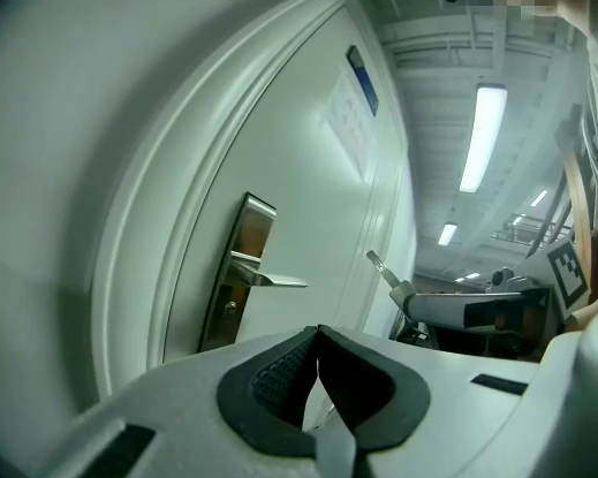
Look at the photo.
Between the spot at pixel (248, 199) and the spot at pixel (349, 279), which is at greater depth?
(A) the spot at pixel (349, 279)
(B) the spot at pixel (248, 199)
(A)
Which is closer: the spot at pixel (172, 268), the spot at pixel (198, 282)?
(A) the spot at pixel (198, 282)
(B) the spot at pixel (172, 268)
(B)
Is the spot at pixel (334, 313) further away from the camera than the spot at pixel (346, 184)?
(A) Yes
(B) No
(A)
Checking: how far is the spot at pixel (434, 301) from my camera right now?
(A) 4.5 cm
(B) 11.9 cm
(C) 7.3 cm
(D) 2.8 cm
(B)
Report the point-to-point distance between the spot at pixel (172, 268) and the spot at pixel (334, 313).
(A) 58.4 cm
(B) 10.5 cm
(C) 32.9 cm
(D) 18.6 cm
(A)
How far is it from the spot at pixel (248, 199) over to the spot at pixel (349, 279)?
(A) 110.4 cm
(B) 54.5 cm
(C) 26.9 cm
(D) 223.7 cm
(B)
